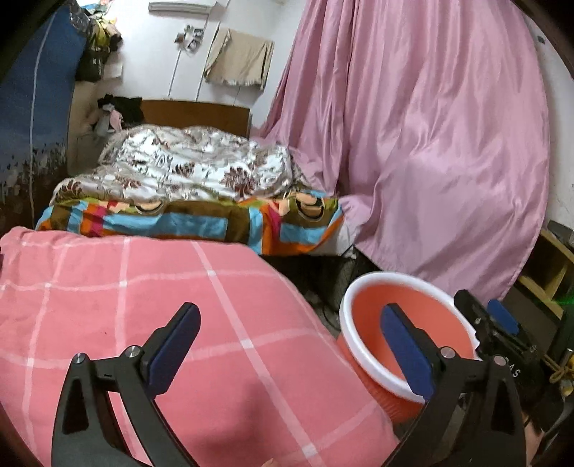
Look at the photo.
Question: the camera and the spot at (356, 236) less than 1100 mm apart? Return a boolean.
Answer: true

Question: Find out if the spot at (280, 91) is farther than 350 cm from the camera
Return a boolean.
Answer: false

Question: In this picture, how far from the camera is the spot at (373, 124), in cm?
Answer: Looks like 89.4 cm.

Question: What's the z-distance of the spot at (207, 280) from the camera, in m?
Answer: Looks like 0.233 m.

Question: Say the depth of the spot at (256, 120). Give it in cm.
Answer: Close to 233.7 cm.

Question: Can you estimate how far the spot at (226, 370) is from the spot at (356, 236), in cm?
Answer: Just about 70.2 cm.

